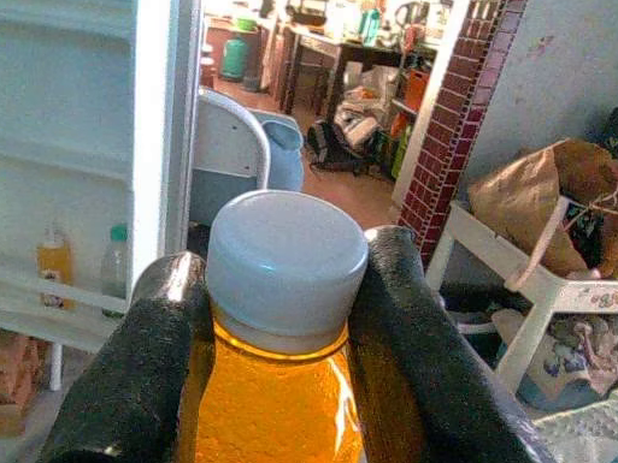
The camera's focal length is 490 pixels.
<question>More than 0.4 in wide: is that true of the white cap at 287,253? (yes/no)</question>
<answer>Yes</answer>
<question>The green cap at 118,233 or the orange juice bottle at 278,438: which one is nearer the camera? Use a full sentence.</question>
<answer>Between the green cap at 118,233 and the orange juice bottle at 278,438, the one more in the foreground is the orange juice bottle.</answer>
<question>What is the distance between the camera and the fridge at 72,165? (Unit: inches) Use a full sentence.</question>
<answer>Along the camera's viewing axis, the fridge at 72,165 is 29.2 in out.</answer>
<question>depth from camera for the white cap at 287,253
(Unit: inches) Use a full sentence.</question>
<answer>The white cap at 287,253 appears at a camera distance of 3.1 in.</answer>
